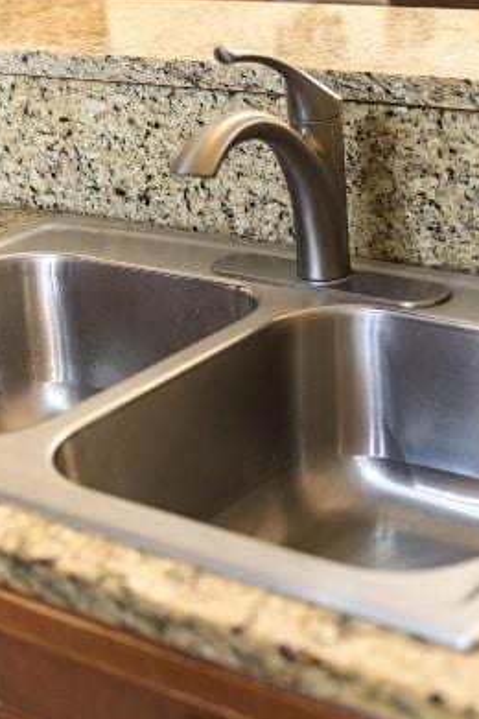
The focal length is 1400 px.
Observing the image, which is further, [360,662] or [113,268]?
[113,268]

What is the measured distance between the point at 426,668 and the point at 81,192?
100 centimetres

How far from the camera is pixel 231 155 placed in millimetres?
1511

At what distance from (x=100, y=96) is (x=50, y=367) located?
1.03 feet

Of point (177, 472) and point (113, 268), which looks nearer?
point (177, 472)

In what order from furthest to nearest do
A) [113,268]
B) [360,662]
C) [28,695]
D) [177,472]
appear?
[113,268] → [177,472] → [28,695] → [360,662]

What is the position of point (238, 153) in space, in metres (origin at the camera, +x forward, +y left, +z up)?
(1.51, 0.00, 0.22)

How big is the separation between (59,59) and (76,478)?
657 millimetres

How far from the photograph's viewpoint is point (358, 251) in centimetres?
146

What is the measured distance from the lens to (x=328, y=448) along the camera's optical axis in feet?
4.47

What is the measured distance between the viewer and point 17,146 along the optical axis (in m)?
1.72

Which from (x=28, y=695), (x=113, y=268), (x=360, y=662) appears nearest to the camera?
(x=360, y=662)

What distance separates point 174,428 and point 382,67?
17.4 inches

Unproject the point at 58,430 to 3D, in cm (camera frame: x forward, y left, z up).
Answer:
(111, 14, -6)

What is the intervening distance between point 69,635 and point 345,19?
984 mm

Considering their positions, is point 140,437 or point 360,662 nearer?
point 360,662

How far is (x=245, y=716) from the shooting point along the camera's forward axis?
0.89 m

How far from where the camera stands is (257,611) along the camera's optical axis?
854mm

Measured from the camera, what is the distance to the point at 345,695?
0.81 m

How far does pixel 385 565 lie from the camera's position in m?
1.23

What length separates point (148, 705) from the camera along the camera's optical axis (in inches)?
37.2

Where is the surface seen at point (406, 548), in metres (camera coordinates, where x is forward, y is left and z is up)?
(1.25, -0.15, -0.17)

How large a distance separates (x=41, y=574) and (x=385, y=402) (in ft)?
1.64
